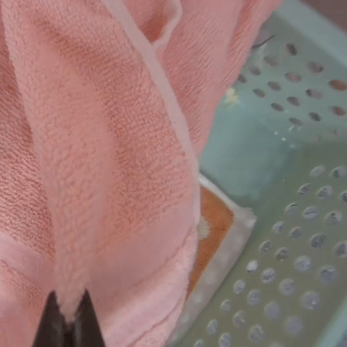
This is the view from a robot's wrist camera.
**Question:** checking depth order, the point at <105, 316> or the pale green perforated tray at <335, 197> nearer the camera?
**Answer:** the point at <105, 316>

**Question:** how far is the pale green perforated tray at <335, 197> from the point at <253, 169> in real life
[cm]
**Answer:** Around 5.0 centimeters, point to point.

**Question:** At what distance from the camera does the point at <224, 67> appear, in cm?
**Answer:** Somewhere near 15.1 centimeters.

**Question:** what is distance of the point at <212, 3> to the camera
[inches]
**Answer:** Around 5.6 inches.

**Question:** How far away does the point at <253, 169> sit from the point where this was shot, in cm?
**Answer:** Approximately 25.0 centimeters.

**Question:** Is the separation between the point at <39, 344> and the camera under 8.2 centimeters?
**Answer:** Yes.

